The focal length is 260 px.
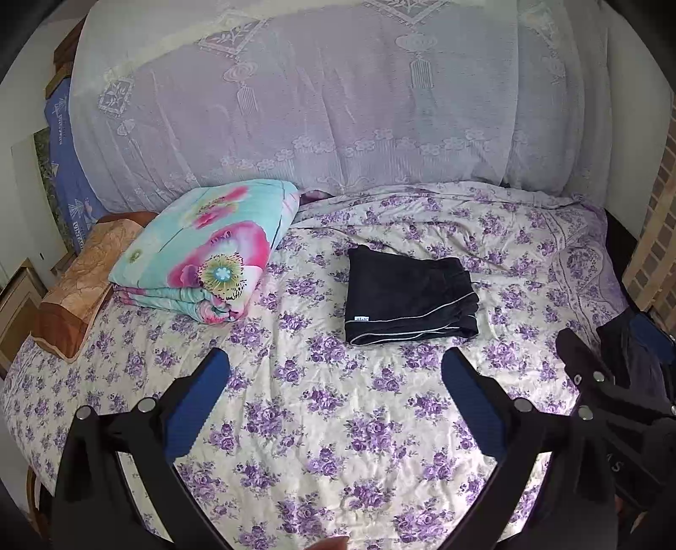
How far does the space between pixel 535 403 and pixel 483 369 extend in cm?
12.5

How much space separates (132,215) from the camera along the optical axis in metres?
0.715

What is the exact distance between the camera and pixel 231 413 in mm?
347

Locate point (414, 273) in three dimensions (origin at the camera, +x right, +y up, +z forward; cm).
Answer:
(16.3, 0.9, 50.9)

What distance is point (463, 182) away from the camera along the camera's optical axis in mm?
589

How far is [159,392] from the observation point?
358 millimetres

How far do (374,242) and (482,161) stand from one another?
363 mm

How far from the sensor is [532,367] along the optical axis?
360 mm

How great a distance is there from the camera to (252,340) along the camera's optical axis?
0.454 m

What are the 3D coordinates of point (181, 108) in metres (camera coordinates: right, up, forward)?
(-0.447, 0.495, 0.540)

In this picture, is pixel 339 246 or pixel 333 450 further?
pixel 339 246

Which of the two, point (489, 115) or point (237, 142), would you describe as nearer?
point (489, 115)

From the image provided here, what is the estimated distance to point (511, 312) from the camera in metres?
0.465

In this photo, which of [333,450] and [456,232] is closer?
[333,450]

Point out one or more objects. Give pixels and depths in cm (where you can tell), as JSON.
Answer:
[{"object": "cream sheet", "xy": [338, 423], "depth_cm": 34.2}, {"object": "black pants", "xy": [410, 296], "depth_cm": 47.6}, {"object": "folded turquoise quilt", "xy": [199, 250], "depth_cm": 49.3}, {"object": "lace curtain", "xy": [296, 106]}, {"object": "tan pillow", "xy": [80, 292]}]

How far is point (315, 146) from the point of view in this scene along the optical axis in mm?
638

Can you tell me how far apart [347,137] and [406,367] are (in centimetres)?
56.2

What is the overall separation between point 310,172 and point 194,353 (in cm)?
55.6
